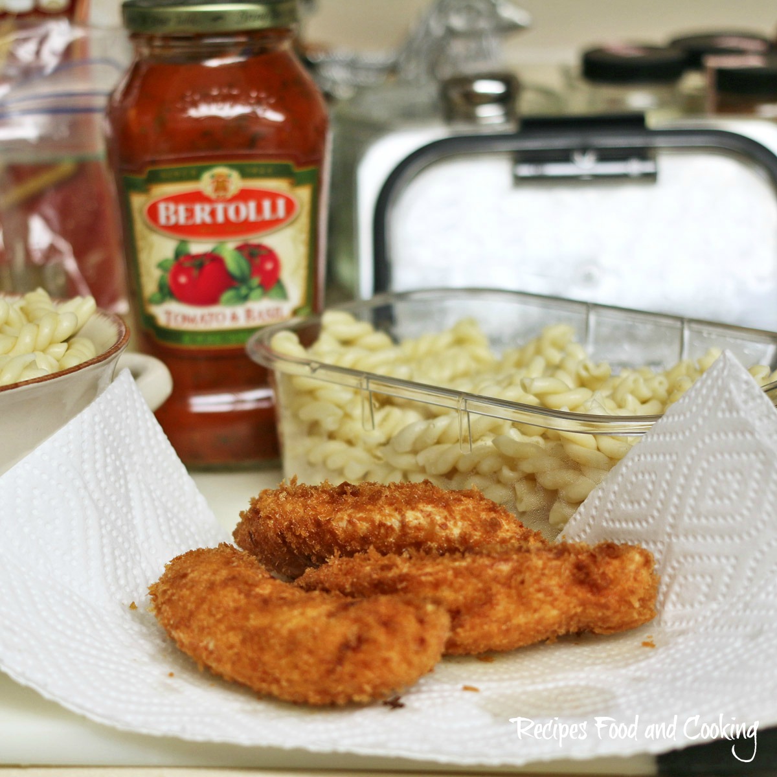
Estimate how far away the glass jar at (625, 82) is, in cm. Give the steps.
Edge pixels: (580, 73), (683, 73)
Real size ≈ 5.2 cm
Size in pixels = 683 - 580 = 103 px
Focal length ≈ 1550 px
Depth = focal length × real size / size in pixels = 1550 × 5.2 / 103 = 78.3 cm
